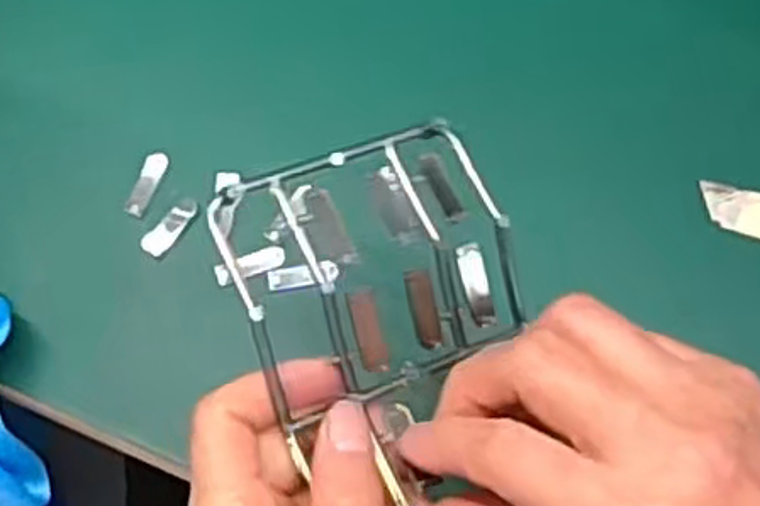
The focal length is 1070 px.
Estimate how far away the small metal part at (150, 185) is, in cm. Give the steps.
Endpoints: (161, 152), (132, 217)
Actual size: about 2.9 cm
Size in pixels = sqrt((161 - 132)^2 + (217 - 152)^2) = 71 px
Depth = focal length * actual size / size in pixels = 1070 * 2.9 / 71 = 43.7 cm
